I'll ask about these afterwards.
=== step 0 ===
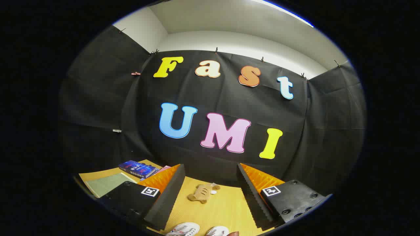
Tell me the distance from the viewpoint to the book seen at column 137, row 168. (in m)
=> 0.54 metres
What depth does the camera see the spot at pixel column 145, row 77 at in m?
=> 0.95 metres
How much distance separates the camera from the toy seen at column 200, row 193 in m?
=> 0.48 metres
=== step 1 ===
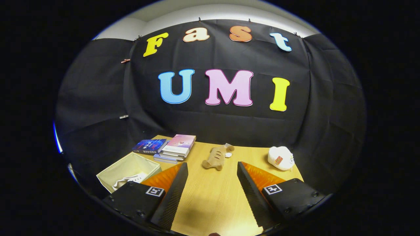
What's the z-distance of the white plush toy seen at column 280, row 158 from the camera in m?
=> 0.44 metres
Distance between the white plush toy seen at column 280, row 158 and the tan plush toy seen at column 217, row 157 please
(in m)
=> 0.34 metres
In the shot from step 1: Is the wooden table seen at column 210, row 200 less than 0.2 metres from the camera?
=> No
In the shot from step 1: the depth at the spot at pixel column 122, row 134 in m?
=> 0.84 metres
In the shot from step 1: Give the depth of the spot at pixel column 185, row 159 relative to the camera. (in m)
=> 0.62 metres
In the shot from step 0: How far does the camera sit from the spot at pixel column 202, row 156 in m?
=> 0.82 metres
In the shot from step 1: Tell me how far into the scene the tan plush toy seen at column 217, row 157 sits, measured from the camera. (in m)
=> 0.55 metres
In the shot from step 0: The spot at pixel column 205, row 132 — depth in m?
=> 0.83 metres
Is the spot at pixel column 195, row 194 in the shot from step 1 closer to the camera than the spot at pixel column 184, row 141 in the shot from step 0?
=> Yes
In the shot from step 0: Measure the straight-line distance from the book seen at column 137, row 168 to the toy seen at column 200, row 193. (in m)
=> 0.47 metres
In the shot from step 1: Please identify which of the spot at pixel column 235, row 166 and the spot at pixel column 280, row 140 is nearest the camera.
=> The spot at pixel column 235, row 166
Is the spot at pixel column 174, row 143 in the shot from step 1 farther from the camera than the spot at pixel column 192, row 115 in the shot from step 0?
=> No
